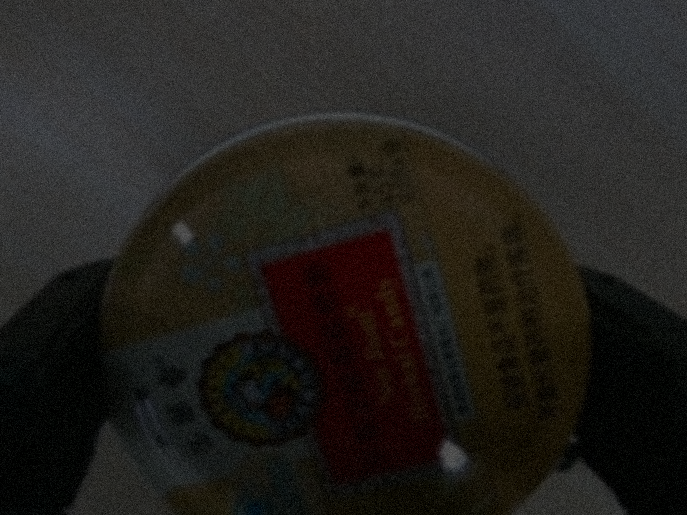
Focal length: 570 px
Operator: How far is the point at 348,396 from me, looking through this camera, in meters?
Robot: Approximately 0.073 metres.
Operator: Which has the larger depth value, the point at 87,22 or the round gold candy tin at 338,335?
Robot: The point at 87,22.
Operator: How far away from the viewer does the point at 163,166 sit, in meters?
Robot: Depth: 0.138 metres.
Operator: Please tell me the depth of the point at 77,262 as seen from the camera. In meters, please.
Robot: The camera is 0.143 metres from the point at 77,262.
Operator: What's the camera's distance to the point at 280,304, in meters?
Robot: That's 0.070 metres.
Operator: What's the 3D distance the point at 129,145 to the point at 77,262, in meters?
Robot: Looks like 0.035 metres.
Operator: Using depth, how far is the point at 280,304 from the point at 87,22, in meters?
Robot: Straight line: 0.098 metres.
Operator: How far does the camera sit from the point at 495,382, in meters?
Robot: Its depth is about 0.074 metres.
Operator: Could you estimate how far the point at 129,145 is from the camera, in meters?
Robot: I'd estimate 0.135 metres.
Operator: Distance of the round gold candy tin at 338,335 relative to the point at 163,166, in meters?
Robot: 0.087 metres
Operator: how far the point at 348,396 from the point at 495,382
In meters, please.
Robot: Estimated: 0.018 metres.
